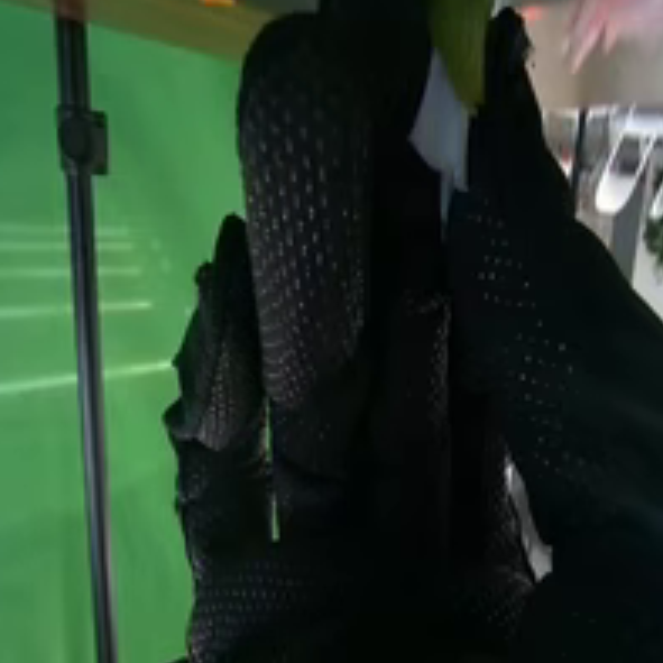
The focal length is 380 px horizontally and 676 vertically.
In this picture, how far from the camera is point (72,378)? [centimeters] 108.8 centimeters
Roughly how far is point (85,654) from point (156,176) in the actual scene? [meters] 0.865 meters
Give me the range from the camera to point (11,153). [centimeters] 96.2 centimeters
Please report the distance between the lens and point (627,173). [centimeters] 291.9 centimeters
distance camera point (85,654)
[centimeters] 120.9 centimeters
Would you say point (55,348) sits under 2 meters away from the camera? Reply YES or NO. YES
